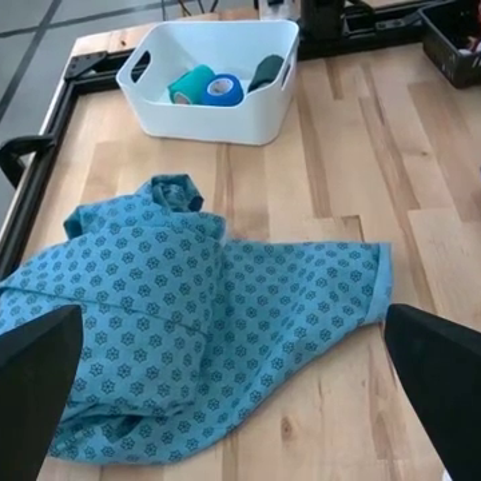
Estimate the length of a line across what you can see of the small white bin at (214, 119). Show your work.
Real size ~ 20.4 cm
Edges: (116, 82), (293, 82)
Apparent size = 293 - 116 = 177 px
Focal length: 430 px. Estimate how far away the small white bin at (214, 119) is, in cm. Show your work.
Depth = focal length * real size / apparent size = 430 * 20.4 / 177 = 49.6 cm
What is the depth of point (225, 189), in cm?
47.0
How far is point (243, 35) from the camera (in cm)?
53.1
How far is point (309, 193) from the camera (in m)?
0.443
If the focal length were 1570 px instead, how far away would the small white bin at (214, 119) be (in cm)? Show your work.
Depth = focal length * real size / apparent size = 1570 * 20.4 / 177 = 180.9 cm
